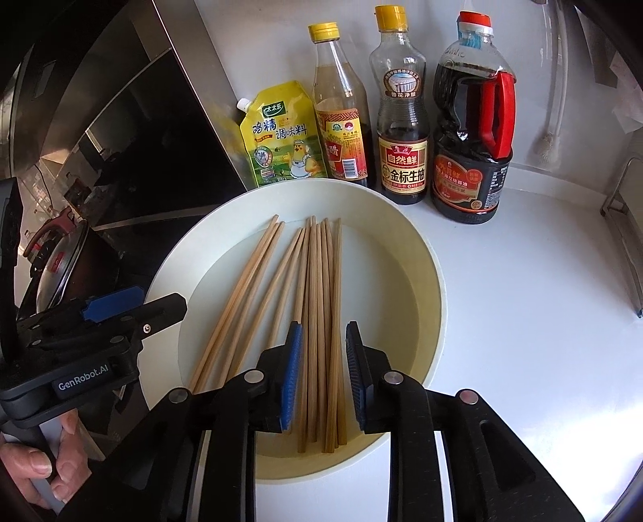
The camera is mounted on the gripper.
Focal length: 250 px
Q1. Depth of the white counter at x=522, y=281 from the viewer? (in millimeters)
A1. 217 mm

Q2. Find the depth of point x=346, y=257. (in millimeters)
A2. 258 mm

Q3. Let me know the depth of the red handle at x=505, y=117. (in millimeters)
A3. 147 mm

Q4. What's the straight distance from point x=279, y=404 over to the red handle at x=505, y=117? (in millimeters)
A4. 273 mm

